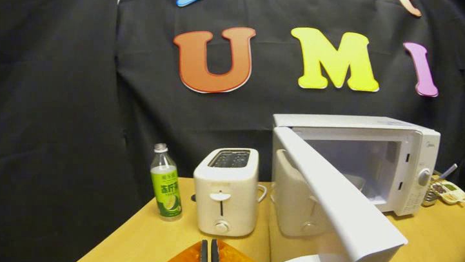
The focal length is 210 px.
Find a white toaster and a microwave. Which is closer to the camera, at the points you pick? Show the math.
White toaster: at (227, 168), depth ≈ 38.5 cm
Microwave: at (370, 150), depth ≈ 43.5 cm
Comparison: 38.5 < 43.5
Answer: white toaster
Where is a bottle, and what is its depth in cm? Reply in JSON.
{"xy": [164, 168], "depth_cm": 41.8}
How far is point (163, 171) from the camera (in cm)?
41.7
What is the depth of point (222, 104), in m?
0.697
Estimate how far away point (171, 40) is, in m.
0.658
